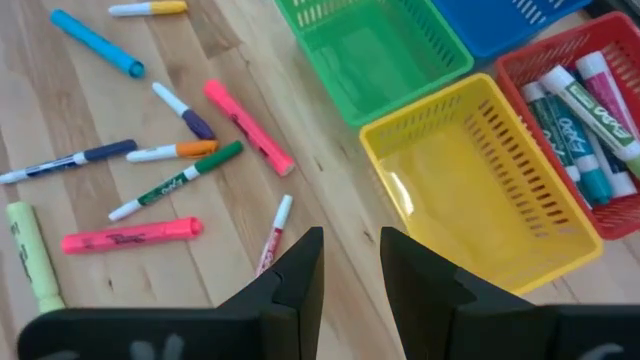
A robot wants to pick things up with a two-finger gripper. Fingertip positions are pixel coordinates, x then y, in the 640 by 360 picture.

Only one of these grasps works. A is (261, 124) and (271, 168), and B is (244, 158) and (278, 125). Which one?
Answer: B

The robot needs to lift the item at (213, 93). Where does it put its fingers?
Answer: [[234, 140], [263, 115]]

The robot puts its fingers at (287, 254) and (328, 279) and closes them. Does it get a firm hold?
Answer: No

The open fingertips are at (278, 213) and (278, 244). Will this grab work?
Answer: No

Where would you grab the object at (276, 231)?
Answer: [[261, 225], [294, 236]]

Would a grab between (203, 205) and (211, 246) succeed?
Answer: No

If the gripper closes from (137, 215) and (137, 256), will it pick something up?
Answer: Yes

